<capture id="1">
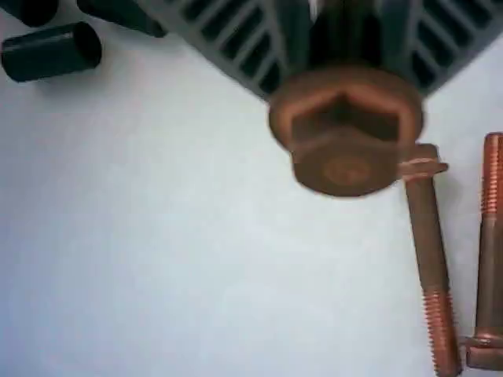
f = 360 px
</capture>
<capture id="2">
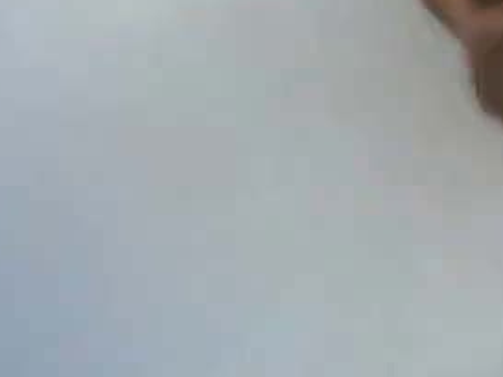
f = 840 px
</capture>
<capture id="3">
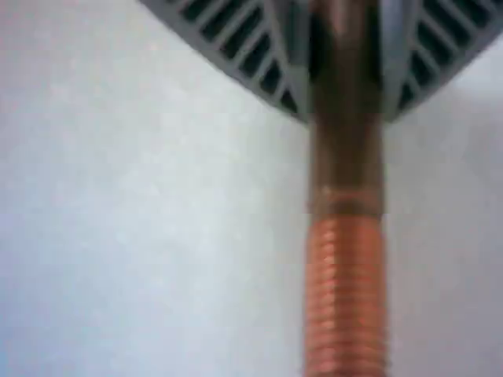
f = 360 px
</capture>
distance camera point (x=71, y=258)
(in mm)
154 mm
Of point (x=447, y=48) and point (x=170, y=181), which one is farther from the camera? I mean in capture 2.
point (x=170, y=181)
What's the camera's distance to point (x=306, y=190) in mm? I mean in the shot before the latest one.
128 mm
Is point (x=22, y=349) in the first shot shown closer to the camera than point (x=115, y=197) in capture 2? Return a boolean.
false
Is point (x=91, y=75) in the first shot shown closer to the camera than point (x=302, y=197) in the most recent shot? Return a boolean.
false
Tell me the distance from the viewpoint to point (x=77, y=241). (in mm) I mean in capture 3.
149 mm
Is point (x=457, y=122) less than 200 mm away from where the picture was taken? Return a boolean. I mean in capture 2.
true
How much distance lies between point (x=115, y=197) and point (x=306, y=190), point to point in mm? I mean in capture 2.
30 mm
